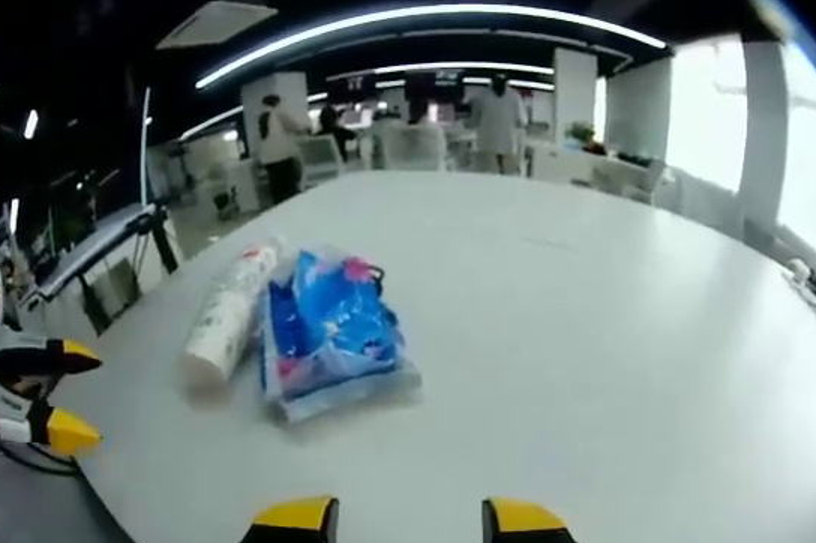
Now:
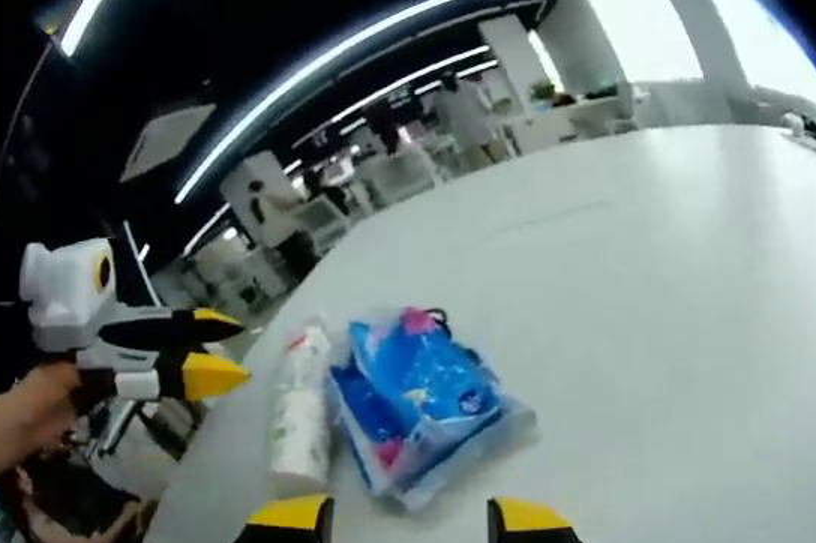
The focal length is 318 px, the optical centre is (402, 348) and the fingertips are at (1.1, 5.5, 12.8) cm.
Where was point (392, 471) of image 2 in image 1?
[285, 382]
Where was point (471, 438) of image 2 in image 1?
[362, 378]
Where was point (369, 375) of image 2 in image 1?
[299, 298]
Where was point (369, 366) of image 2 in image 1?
[302, 291]
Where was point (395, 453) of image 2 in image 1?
[293, 367]
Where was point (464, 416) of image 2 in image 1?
[361, 356]
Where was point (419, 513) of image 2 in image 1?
[295, 425]
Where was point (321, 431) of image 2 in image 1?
[241, 334]
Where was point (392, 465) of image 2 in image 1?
[286, 377]
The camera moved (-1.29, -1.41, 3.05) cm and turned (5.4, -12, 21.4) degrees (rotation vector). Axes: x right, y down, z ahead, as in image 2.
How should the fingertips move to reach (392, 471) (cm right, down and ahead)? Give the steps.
In image 1: (285, 382)
Lens distortion: too large to triangulate
Estimated depth ≈ 19.2 cm
Right of the camera ≈ -0.7 cm
Down from the camera ≈ 7.9 cm
From the fingertips = (right, down, depth) − fingertips = (-0.7, 7.9, 19.2) − (1.1, 5.5, 12.8) = (-1.8, 2.4, 6.4) cm
Between the fingers? no
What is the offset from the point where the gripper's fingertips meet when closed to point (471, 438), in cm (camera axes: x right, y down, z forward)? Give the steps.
In image 1: (362, 378)
Lens distortion: too large to triangulate
Estimated depth ≈ 18.8 cm
Right of the camera ≈ 4.3 cm
Down from the camera ≈ 5.6 cm
From the fingertips = (right, down, depth) − fingertips = (4.3, 5.6, 18.8) − (1.1, 5.5, 12.8) = (3.2, 0.1, 6.0) cm
Between the fingers? no
